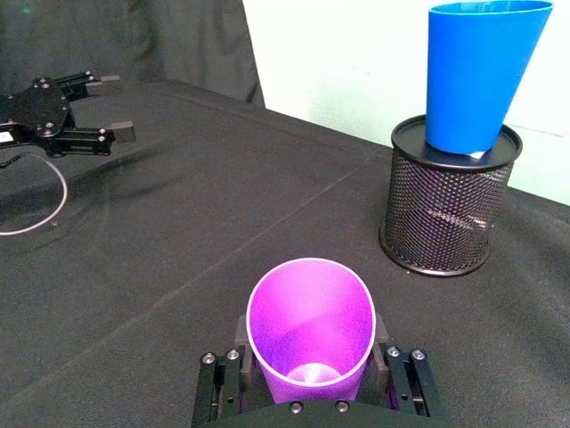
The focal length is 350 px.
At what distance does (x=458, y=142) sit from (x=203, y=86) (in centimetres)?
74.9

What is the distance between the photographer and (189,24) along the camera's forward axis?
0.778 m

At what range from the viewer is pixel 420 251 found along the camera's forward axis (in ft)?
0.876

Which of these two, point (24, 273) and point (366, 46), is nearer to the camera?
point (24, 273)

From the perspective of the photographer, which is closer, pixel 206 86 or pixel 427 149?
pixel 427 149

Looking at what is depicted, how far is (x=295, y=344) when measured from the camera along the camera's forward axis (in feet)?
0.586

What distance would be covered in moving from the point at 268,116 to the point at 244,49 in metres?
0.362

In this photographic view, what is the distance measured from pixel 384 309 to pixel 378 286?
22 mm

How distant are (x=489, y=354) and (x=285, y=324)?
0.459 feet

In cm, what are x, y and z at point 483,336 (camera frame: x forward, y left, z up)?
(22.7, -13.0, -8.0)

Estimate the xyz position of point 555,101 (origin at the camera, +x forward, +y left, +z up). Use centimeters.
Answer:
(51.6, -40.2, 16.8)

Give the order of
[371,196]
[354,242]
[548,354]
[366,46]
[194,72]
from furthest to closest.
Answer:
[194,72] > [366,46] > [371,196] > [354,242] > [548,354]

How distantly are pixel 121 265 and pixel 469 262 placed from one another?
0.293m

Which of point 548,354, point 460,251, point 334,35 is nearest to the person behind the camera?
point 548,354

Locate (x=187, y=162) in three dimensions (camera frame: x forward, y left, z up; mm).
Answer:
(462, 128, 68)

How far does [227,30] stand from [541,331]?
32.20 inches

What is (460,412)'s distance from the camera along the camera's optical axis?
19.2 cm

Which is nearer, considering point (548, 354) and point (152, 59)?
point (548, 354)

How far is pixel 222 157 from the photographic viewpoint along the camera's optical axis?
466 millimetres

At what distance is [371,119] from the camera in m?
0.794

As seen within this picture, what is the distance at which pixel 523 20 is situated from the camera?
17.5 cm

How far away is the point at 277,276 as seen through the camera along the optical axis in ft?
0.520

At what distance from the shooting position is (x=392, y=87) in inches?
28.09
